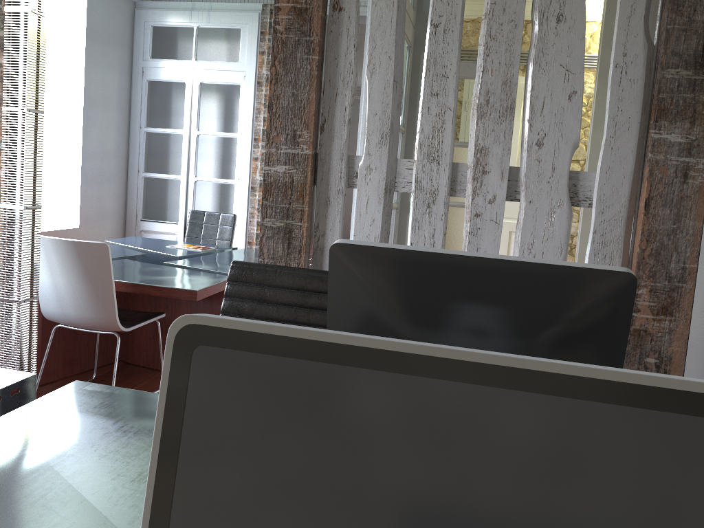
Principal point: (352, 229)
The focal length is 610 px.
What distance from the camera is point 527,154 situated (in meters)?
2.04

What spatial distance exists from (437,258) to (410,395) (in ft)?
1.90

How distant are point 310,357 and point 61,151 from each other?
5473 millimetres

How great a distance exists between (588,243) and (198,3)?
186 inches

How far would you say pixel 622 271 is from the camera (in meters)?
0.92

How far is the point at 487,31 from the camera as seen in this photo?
6.69 feet

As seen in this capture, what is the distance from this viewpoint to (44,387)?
343 centimetres

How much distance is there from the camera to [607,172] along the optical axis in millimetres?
1992

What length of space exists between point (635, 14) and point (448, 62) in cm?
60

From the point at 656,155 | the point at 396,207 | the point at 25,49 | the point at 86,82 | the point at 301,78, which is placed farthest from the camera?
the point at 86,82

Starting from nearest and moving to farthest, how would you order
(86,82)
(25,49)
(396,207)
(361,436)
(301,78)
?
(361,436) < (301,78) < (25,49) < (396,207) < (86,82)

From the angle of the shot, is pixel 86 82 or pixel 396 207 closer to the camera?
pixel 396 207

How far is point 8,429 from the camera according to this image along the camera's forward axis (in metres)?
1.30

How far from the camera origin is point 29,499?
1.04 m

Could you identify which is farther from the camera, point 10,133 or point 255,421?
point 10,133

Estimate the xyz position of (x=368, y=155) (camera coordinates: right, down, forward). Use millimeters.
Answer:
(57, -266, 2157)

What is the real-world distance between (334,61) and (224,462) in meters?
1.88

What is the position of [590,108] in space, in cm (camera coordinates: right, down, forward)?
(207, -105, 527)

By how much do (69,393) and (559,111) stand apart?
5.50ft

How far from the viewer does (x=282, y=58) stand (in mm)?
2151

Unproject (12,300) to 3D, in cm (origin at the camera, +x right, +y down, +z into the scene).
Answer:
(-142, 29, 255)

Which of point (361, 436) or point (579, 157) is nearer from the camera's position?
point (361, 436)

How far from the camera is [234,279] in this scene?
6.34 ft
